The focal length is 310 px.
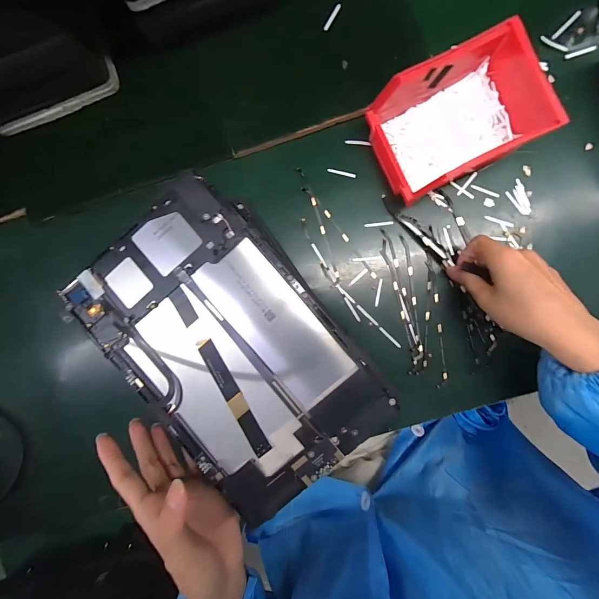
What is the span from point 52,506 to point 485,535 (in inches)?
26.08

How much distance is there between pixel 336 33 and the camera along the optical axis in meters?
0.384

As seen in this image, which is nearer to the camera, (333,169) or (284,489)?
(284,489)

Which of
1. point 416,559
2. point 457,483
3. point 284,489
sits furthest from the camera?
point 457,483

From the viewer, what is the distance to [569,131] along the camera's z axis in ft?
1.107

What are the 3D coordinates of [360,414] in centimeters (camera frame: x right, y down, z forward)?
(4.5, 8.6, 23.2)

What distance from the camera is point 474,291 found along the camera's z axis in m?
0.303

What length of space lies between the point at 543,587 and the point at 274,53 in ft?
1.927

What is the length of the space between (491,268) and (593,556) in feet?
0.788

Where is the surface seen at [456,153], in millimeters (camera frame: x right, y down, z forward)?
(163, -151, 323)

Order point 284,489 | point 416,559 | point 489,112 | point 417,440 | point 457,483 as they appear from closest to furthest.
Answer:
point 284,489
point 416,559
point 489,112
point 457,483
point 417,440

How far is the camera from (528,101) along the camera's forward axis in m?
0.292

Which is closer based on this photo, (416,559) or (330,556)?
(416,559)

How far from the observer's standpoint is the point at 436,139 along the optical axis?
32.4 cm

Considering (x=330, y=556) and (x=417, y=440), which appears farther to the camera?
(x=417, y=440)

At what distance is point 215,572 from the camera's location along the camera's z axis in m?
0.238

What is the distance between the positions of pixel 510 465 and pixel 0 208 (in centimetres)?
73.2

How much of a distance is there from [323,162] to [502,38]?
19.3 centimetres

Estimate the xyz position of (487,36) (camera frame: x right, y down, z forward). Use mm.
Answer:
(171, -239, 283)

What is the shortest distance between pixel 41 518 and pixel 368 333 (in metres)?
0.626

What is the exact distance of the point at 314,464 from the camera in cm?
23.4

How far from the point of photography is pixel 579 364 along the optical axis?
0.799ft

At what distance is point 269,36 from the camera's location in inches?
15.17
